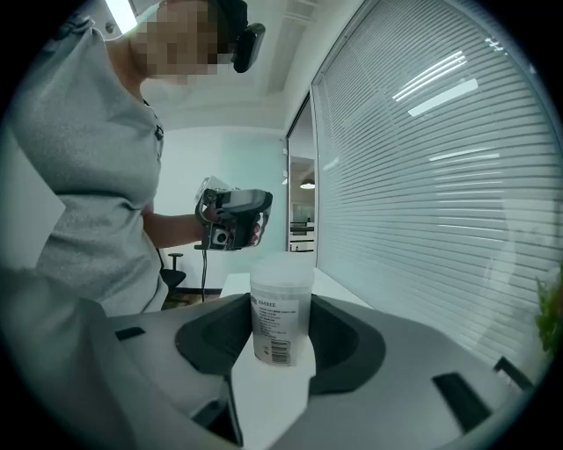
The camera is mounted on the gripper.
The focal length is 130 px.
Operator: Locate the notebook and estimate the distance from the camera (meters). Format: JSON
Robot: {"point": null, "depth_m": null}
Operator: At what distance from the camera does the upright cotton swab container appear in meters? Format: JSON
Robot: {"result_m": 0.08}
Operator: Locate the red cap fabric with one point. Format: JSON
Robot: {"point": null}
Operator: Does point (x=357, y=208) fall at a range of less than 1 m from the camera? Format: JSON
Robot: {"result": true}
